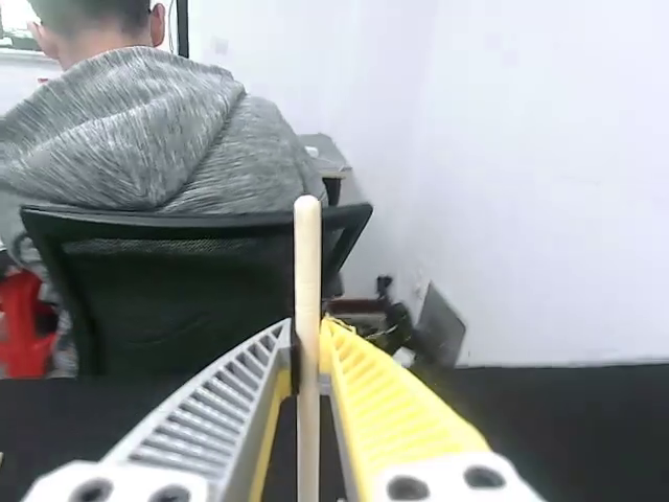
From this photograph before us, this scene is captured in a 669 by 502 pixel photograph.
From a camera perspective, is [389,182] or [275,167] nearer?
[275,167]

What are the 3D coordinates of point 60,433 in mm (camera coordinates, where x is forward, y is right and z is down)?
(486, -269, 192)

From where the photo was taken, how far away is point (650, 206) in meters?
0.811

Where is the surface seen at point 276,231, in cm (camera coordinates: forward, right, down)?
(62.6, -6.2, -1.8)

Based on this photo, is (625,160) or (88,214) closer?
(88,214)

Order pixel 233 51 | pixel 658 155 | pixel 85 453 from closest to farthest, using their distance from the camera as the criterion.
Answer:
1. pixel 85 453
2. pixel 658 155
3. pixel 233 51

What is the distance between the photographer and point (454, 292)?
1444 mm

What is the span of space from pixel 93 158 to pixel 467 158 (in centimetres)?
107.8

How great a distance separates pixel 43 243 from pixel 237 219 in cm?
22.9

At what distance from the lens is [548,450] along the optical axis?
20.66 inches

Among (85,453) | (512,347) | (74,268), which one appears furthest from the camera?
(512,347)

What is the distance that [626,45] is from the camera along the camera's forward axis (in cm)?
85.4

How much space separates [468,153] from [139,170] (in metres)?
1.033

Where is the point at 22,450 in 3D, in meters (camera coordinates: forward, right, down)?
(0.464, -0.295, 0.201)

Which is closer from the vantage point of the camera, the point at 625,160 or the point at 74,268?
the point at 74,268

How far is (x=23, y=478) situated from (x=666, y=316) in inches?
35.94

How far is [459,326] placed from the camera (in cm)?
141.5

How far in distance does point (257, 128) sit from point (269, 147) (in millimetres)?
33

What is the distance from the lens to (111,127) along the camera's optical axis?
22.10 inches

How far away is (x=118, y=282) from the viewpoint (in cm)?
62.1

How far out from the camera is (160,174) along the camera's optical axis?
589 millimetres

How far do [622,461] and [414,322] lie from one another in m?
1.191

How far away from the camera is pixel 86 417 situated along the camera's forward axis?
1.666 feet
